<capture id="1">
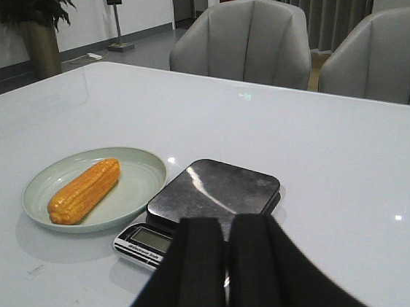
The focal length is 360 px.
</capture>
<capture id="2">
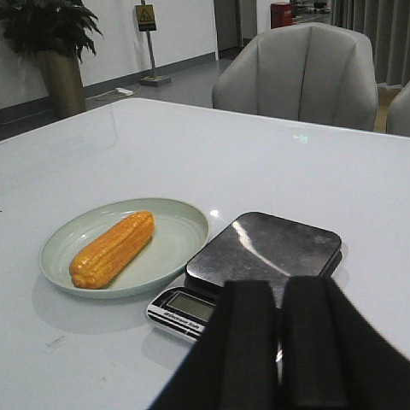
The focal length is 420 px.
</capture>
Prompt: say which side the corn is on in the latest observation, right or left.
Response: Left.

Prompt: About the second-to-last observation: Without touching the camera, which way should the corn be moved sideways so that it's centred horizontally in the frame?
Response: Right.

